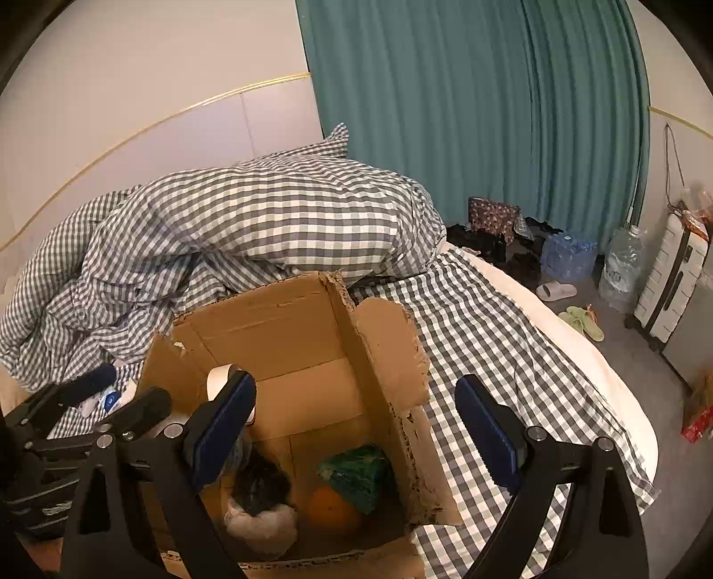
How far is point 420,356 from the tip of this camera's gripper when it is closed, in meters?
0.064

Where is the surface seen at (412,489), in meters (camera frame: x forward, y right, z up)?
(0.124, 0.031, -0.106)

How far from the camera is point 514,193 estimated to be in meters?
1.737

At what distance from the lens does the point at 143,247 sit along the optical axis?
365 millimetres

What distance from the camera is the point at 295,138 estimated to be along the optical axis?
1.120m

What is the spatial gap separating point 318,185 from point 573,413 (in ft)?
1.415

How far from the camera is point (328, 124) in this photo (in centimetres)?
114.5

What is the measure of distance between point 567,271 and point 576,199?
71.0cm

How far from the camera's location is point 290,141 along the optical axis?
112.1cm

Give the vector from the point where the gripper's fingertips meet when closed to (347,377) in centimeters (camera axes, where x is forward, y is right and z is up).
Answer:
(24.0, -1.3, -7.2)

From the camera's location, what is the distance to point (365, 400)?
0.323 m

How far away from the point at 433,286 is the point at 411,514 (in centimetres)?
39.6

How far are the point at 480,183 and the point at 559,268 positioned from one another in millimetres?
805

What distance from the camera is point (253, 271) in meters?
0.369

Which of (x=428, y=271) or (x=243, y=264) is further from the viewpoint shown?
(x=428, y=271)

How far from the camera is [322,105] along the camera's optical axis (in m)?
1.080

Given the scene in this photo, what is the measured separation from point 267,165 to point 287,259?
8.09 inches

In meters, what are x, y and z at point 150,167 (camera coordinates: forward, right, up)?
(0.934, -0.987, 0.630)

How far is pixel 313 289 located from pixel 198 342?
0.579 feet

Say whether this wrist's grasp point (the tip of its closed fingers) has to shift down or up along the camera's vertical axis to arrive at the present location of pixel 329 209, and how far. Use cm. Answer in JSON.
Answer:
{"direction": "up", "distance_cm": 14.5}

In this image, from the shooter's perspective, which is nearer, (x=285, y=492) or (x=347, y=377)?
(x=285, y=492)

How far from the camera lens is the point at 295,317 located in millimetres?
342

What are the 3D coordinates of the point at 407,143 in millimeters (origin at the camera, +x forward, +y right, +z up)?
(1356, 284, 875)

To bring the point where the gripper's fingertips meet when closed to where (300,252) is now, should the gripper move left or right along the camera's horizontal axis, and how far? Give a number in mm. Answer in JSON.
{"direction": "left", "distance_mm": 64}

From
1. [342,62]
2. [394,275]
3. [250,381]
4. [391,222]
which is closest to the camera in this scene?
[250,381]

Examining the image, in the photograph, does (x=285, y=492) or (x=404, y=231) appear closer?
(x=285, y=492)

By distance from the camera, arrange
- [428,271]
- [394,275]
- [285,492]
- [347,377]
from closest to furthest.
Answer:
[285,492], [347,377], [394,275], [428,271]
